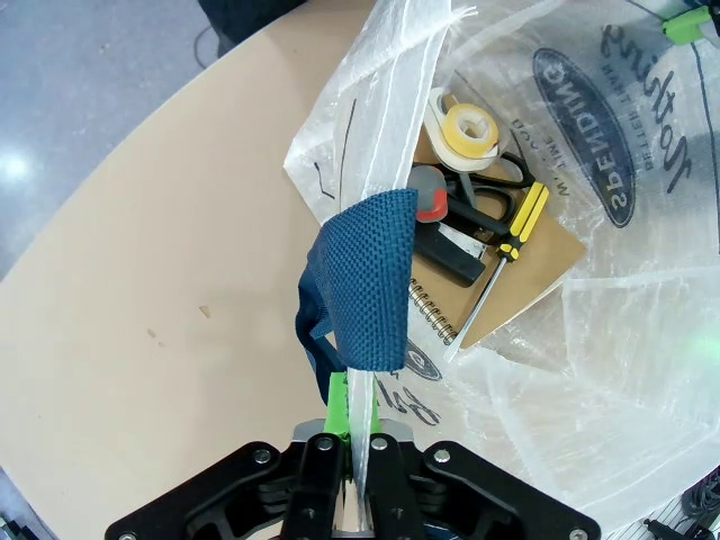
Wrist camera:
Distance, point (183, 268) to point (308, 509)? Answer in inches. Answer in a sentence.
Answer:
Measured in 3D, the distance from point (183, 268) to point (308, 509) is 12.4 in.
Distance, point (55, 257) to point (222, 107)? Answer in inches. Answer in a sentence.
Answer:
Measured in 3D, the distance from point (55, 257) to point (222, 107) is 9.0 in.
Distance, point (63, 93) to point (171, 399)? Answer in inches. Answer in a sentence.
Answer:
Measured in 3D, the distance from point (63, 93) to point (171, 399) is 58.1 in.
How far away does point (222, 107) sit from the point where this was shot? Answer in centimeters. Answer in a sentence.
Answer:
Point (222, 107) appears at a camera distance of 34.5 cm.
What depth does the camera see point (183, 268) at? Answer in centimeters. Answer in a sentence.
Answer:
The camera is separated from point (183, 268) by 34.6 cm.
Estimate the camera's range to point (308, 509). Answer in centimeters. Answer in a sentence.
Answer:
Along the camera's viewing axis, point (308, 509) is 7.4 cm out.
